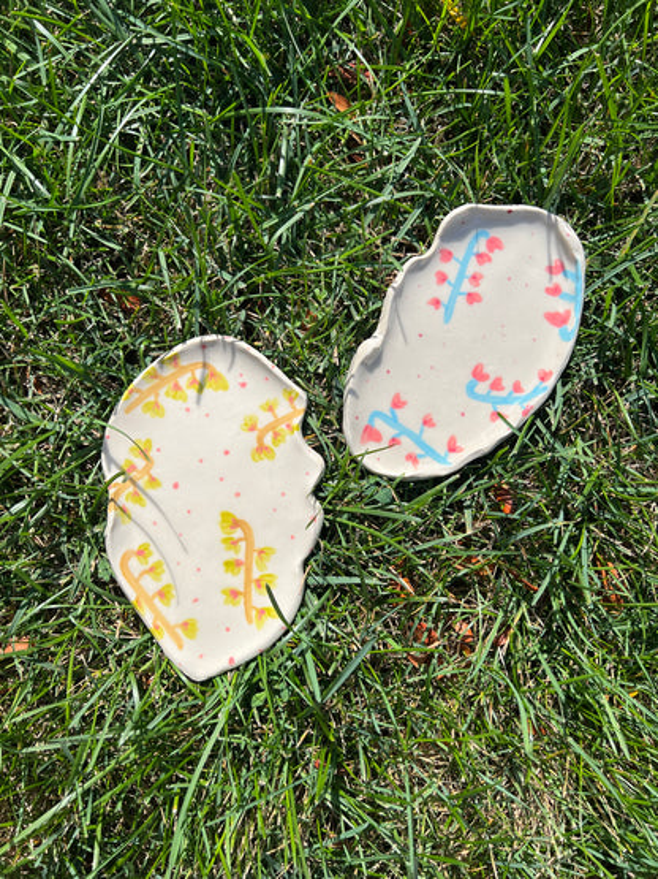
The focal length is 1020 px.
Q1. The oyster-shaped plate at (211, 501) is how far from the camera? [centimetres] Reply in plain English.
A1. Approximately 48.5 cm.

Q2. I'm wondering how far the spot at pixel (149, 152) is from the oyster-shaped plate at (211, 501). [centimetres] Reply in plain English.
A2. Around 17.3 cm, point to point.

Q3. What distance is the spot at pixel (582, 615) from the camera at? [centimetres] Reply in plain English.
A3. The camera is 50.5 cm from the spot at pixel (582, 615).

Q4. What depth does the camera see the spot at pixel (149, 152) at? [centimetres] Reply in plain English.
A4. It's about 49.8 cm away.

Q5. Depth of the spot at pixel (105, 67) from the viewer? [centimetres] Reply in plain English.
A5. 48.7 cm from the camera.

